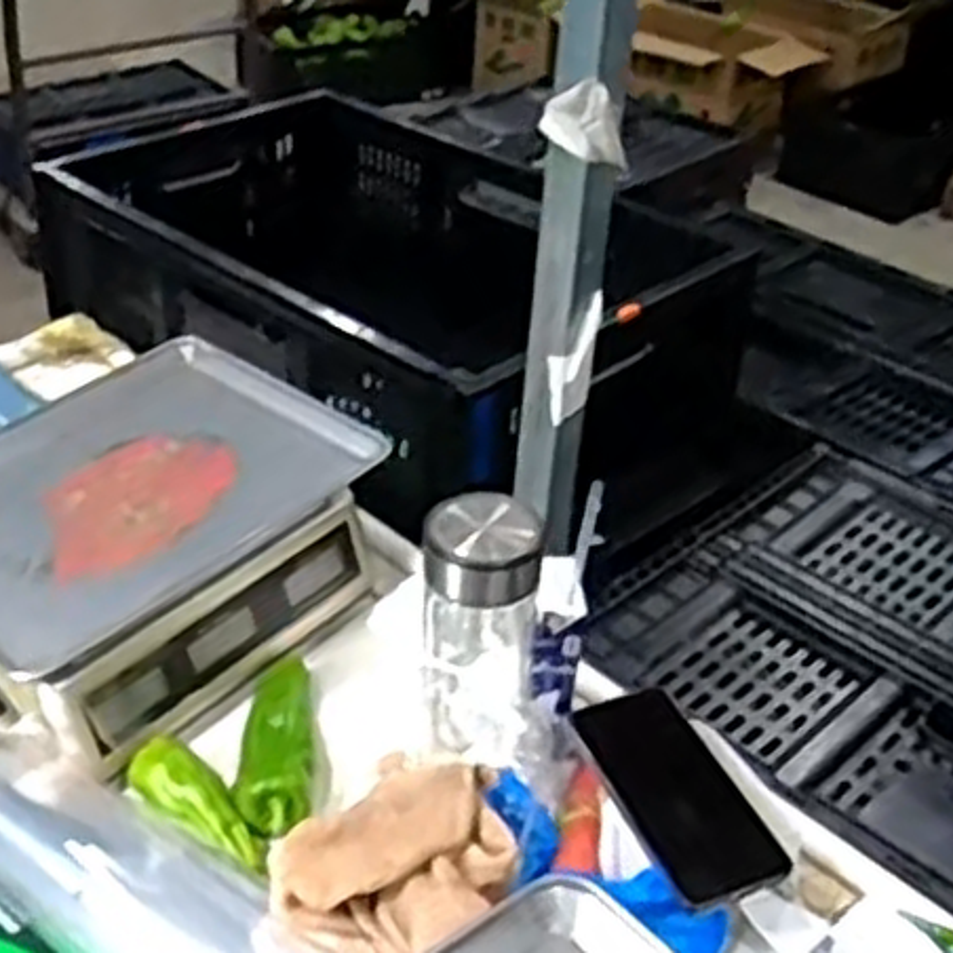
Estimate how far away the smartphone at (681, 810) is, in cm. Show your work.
Opposite edges: (603, 701), (749, 893)
Physical span parallel to the image plane ≈ 13.9 cm
Span in the image = sqrt((749 - 603)^2 + (893 - 701)^2) = 241 px
Focal length ≈ 1340 px
Distance from the camera = focal length * physical span / span in the image = 1340 * 13.9 / 241 = 77.3 cm
